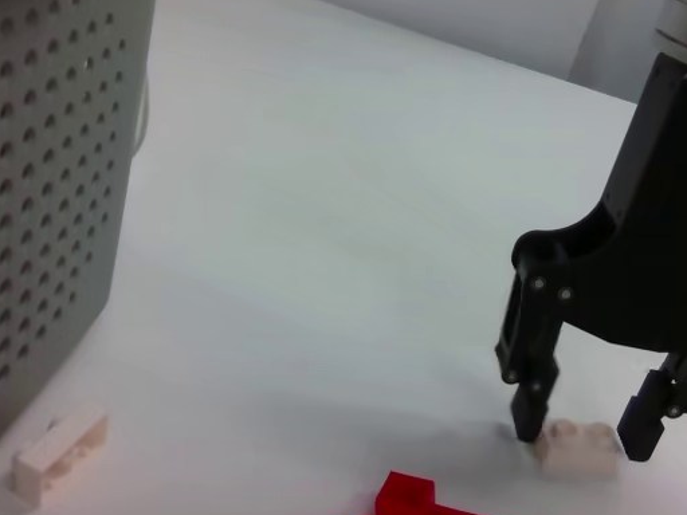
closer: the point at (383, 158) or the cream block at (577, 447) - The cream block at (577, 447).
the point at (380, 353) observed depth - 14 inches.
the point at (42, 428) distance from viewpoint - 11 inches.
measured depth of the point at (73, 319) - 11 inches.
estimated depth of the point at (424, 345) - 14 inches.
distance camera to the point at (222, 286) - 14 inches.
range to the point at (509, 480) - 12 inches.
